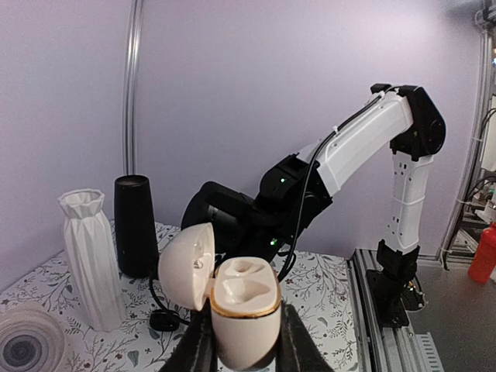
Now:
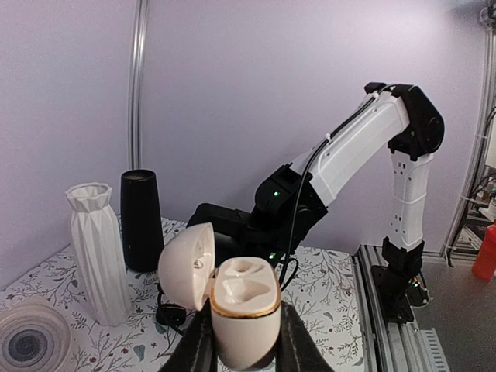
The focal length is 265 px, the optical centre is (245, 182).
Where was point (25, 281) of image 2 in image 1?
[20, 286]
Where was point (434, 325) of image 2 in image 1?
[429, 329]
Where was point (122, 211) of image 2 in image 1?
[116, 217]
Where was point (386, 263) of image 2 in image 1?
[381, 268]
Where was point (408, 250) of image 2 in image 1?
[403, 253]
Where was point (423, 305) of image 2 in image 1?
[419, 309]
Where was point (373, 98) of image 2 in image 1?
moved
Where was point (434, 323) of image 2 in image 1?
[429, 327]
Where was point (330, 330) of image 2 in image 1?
[324, 335]
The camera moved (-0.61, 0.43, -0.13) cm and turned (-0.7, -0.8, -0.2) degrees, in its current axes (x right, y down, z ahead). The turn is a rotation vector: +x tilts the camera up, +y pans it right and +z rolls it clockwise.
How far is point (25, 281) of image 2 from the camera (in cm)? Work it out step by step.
Same point in image 1: (20, 286)
Lens distortion: too large to triangulate
Depth by eye ≈ 40.7 cm
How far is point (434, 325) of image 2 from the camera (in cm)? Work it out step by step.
Same point in image 1: (429, 329)
Lens distortion: too large to triangulate
Depth by eye ≈ 39.3 cm
